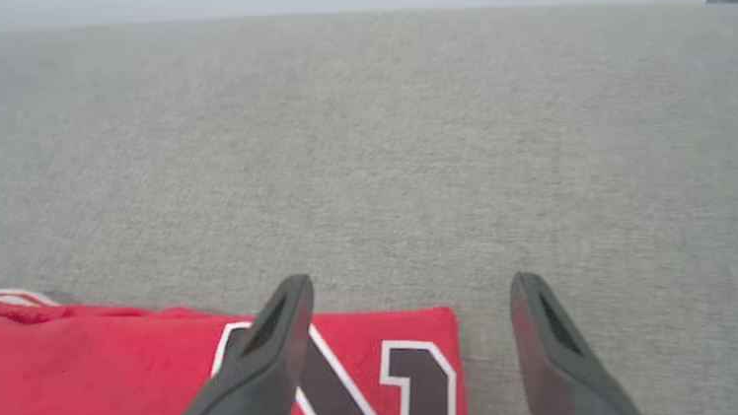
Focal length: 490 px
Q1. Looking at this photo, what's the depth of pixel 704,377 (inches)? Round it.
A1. ~7 in

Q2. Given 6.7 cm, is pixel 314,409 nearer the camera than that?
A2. nope

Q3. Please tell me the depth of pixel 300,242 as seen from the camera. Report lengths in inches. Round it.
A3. ~9 in

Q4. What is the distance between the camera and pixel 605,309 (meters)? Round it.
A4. ~0.19 m

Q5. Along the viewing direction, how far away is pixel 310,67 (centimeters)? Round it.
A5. ~32 cm

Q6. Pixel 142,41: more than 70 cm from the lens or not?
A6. nope

